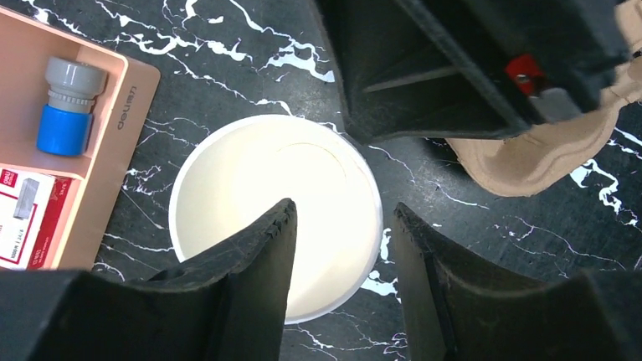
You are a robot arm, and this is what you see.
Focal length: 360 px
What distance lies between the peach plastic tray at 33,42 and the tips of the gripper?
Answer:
Around 8.9 inches
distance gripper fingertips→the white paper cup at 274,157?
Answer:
Around 1.6 inches
